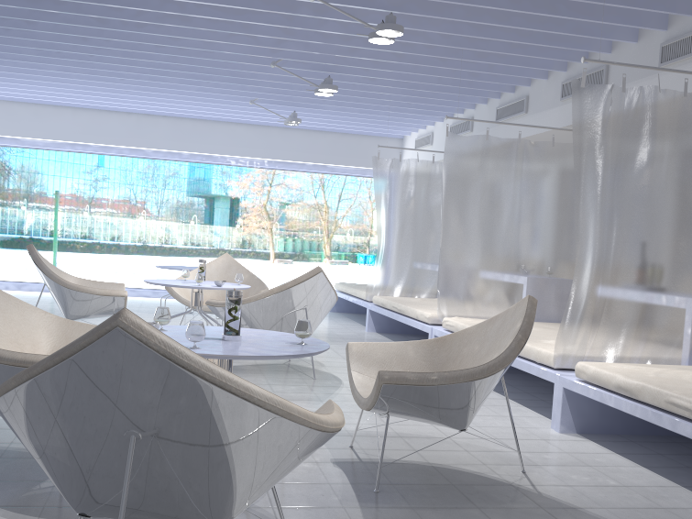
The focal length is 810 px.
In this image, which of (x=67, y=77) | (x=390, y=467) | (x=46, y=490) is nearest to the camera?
(x=46, y=490)

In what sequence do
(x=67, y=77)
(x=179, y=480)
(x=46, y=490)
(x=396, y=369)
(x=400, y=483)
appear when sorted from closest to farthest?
1. (x=179, y=480)
2. (x=46, y=490)
3. (x=400, y=483)
4. (x=396, y=369)
5. (x=67, y=77)

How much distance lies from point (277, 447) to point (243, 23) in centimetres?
490

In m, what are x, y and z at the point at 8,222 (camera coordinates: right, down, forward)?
(-5.07, -0.56, 12.19)

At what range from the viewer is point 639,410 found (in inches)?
141

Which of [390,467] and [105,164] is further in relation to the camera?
[105,164]

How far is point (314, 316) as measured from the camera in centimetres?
567

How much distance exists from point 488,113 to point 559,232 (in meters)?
2.14

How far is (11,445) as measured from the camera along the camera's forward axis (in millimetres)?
3320

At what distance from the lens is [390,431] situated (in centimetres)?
405

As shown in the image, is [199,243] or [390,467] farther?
[199,243]

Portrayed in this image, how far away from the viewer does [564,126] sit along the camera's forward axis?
6.73 m

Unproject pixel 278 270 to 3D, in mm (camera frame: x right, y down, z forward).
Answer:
(-1091, 171, 13055)

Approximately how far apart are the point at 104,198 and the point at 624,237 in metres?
9.64

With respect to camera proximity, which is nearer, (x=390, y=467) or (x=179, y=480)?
(x=179, y=480)

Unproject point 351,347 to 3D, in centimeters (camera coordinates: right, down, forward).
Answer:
(3, 40, 373)

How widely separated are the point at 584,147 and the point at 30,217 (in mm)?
9940

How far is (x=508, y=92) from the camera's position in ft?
25.5

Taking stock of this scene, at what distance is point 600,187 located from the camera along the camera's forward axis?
4300 mm

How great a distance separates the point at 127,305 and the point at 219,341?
706 centimetres

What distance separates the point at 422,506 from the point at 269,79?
5831 millimetres

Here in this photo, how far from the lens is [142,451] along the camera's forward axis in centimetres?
181

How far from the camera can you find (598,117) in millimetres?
4310
